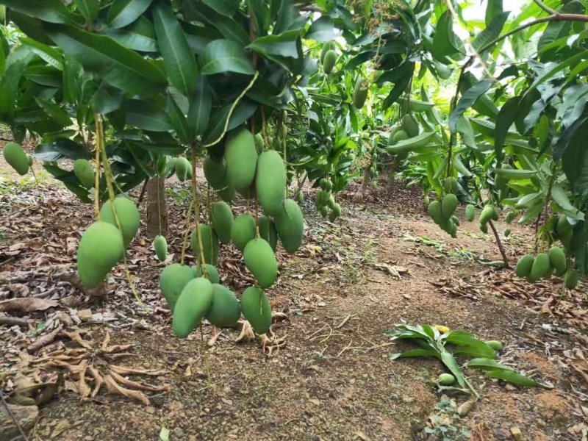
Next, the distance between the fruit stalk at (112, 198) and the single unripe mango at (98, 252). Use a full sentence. The distance from the fruit stalk at (112, 198) to the single unripe mango at (98, 252) is 9.3 centimetres.
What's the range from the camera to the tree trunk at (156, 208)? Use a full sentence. The z-distance from the camera to the tree trunk at (156, 208) is 350.8 centimetres.
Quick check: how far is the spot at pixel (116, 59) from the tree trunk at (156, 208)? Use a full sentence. distance from the spot at pixel (116, 59) to the tree trunk at (156, 208) is roughly 266.6 centimetres
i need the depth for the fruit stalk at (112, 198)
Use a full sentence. From the lens, the fruit stalk at (112, 198) is about 95.0 centimetres away.
